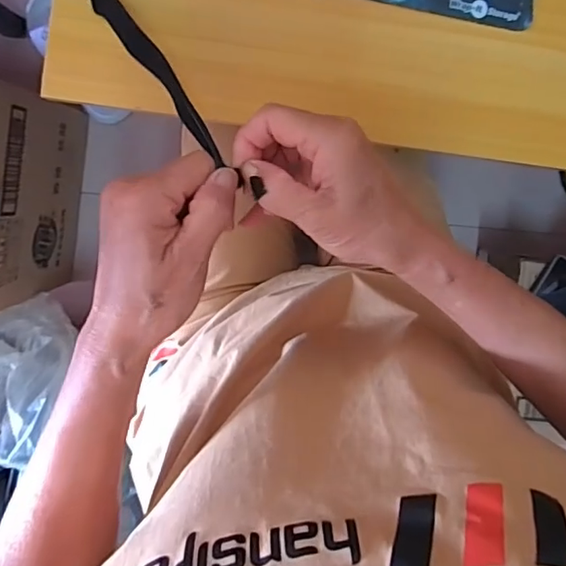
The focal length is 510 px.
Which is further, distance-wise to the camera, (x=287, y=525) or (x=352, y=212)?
(x=352, y=212)

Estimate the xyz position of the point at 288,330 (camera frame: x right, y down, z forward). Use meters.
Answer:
(0.007, 0.031, 0.380)

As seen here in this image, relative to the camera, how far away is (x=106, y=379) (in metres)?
0.277

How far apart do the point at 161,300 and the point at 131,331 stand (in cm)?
2.0

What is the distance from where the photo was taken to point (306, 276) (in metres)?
0.472

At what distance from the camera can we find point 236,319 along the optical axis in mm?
431

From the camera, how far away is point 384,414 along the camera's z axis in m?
0.279

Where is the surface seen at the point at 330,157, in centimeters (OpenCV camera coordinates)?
(2.5, -6.3, 24.5)

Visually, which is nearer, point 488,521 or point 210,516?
point 488,521

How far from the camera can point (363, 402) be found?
0.955 ft

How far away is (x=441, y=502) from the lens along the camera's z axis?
0.741 feet

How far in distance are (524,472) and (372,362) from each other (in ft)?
0.355

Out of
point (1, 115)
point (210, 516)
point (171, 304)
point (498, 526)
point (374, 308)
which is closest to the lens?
point (498, 526)

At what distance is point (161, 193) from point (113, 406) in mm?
118

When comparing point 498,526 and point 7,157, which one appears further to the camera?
point 7,157

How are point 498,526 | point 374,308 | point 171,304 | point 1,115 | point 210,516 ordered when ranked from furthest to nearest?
point 1,115 > point 374,308 > point 171,304 > point 210,516 > point 498,526

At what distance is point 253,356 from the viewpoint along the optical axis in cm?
37.3

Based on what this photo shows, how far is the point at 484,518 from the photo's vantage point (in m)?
0.216

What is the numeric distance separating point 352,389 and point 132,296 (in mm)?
132

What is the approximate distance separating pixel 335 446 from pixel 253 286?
0.761 feet

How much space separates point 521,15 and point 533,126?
0.288ft

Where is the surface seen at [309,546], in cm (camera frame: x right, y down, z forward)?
(1.3, 10.0, 21.8)

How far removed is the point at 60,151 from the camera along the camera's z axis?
775mm
